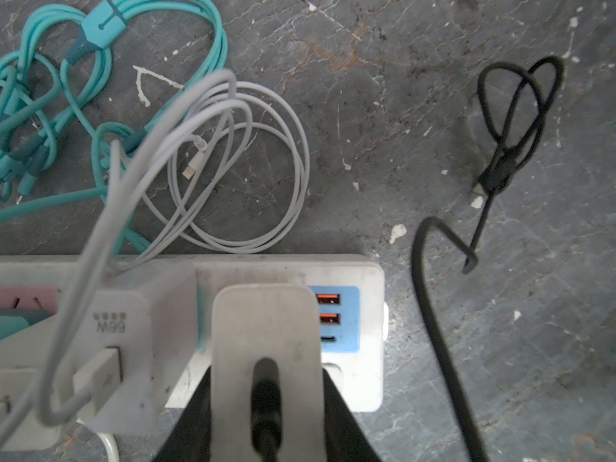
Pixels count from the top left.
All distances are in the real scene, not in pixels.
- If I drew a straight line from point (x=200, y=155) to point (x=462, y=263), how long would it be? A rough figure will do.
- 18 cm
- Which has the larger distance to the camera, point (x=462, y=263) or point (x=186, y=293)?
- point (x=462, y=263)
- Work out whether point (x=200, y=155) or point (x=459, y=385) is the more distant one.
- point (x=459, y=385)
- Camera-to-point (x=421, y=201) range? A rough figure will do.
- 18 cm
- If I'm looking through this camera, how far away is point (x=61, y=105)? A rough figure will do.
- 15 cm
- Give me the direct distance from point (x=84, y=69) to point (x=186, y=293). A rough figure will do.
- 16 cm
